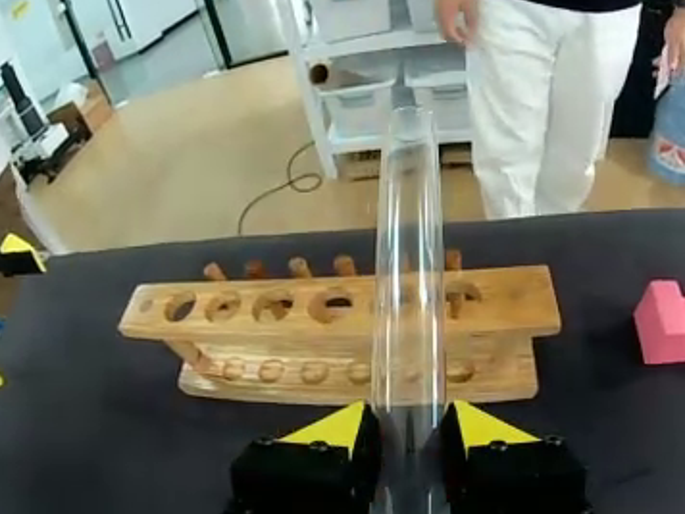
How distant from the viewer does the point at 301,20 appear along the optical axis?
4.262 ft

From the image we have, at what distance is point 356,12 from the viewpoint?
116.9 cm

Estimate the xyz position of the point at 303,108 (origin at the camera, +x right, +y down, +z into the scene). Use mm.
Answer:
(-252, -854, 2261)

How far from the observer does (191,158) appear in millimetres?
2205

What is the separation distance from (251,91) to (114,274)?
2.576 metres

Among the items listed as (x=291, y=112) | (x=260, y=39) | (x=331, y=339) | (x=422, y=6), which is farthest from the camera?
(x=260, y=39)

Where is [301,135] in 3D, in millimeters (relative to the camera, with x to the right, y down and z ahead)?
(-229, -623, 2047)

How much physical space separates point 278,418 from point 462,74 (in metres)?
1.368

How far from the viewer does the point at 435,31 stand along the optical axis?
1155mm

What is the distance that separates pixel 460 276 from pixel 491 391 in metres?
0.080

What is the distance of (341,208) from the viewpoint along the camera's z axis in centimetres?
159.1

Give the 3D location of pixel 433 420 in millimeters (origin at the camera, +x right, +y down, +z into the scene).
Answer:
(23, 43, 98)

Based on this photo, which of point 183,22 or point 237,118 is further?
point 183,22

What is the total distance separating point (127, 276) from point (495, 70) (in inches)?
28.31

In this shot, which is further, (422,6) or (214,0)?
(214,0)

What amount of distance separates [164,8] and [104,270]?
4733mm

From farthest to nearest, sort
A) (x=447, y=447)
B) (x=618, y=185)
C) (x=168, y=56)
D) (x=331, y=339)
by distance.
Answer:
1. (x=168, y=56)
2. (x=618, y=185)
3. (x=331, y=339)
4. (x=447, y=447)

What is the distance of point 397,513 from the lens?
8.9 cm

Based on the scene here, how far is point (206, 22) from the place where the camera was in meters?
2.851

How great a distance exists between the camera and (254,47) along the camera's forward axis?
3.204 meters

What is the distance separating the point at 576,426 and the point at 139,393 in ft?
1.024

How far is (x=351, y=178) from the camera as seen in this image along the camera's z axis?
1.702 meters

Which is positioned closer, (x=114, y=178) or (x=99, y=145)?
(x=114, y=178)
